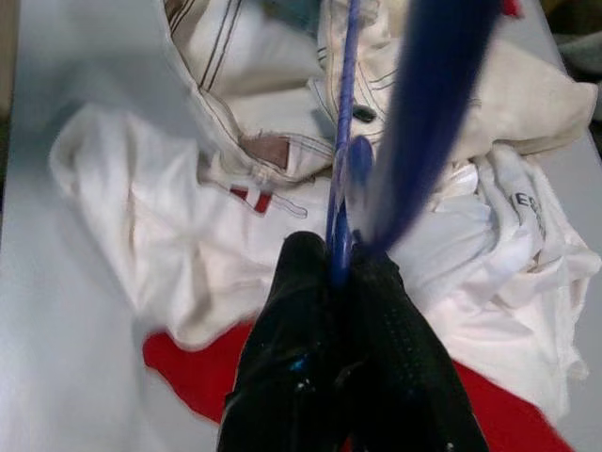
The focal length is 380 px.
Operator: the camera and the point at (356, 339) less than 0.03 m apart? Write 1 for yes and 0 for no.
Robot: 0
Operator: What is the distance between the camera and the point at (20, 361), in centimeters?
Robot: approx. 21.5 cm
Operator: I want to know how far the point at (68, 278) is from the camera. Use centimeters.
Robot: approx. 23.7 cm
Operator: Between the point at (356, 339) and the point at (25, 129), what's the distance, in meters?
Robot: approx. 0.281 m
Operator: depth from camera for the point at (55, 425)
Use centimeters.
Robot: approx. 21.2 cm
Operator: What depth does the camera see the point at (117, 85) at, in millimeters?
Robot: approx. 288 mm
